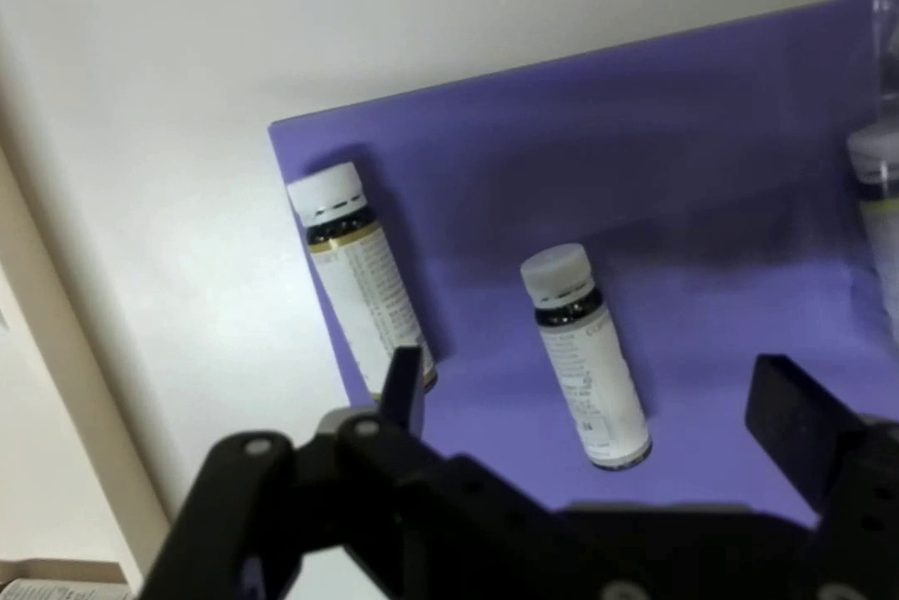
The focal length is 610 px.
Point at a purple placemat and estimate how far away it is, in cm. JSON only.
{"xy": [505, 158], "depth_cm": 19.8}
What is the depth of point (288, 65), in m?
0.189
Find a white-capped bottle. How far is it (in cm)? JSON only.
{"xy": [591, 359], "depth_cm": 19.7}
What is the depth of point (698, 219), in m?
0.205
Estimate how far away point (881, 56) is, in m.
0.188
